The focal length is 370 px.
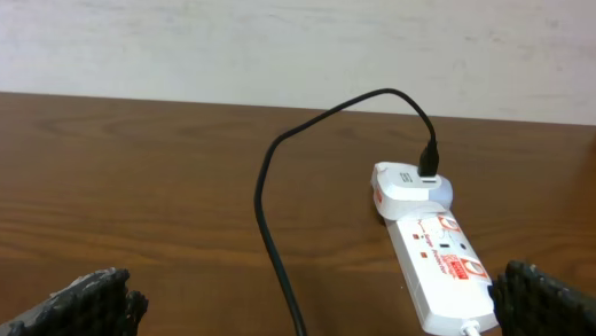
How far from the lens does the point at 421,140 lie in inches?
21.10

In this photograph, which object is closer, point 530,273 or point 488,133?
point 530,273

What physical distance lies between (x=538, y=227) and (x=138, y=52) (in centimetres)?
58.2

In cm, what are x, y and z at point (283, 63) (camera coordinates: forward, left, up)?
(58.0, 2.2, 16.3)

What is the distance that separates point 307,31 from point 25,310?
1.543 feet

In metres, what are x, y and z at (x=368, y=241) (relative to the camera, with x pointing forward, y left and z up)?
(0.353, -0.067, -0.070)

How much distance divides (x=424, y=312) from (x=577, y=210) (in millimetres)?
273

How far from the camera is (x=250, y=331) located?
266 millimetres

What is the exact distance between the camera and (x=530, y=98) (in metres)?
0.612

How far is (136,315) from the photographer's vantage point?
0.329 ft

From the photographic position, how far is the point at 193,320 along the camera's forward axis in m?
0.272

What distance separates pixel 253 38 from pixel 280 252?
0.356 meters

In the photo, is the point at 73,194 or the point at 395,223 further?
the point at 73,194

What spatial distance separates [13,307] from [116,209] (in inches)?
4.77

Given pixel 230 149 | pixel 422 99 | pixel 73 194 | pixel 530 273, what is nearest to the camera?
pixel 530 273

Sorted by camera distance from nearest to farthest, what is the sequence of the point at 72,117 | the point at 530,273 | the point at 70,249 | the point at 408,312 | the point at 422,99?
the point at 530,273 < the point at 408,312 < the point at 70,249 < the point at 72,117 < the point at 422,99

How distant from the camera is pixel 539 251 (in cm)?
35.4

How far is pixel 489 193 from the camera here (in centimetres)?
43.5

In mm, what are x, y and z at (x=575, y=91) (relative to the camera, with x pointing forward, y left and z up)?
(605, -462, 128)

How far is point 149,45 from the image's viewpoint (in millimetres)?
563

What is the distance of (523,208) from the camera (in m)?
0.412

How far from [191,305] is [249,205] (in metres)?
0.128

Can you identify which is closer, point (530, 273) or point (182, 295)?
point (530, 273)
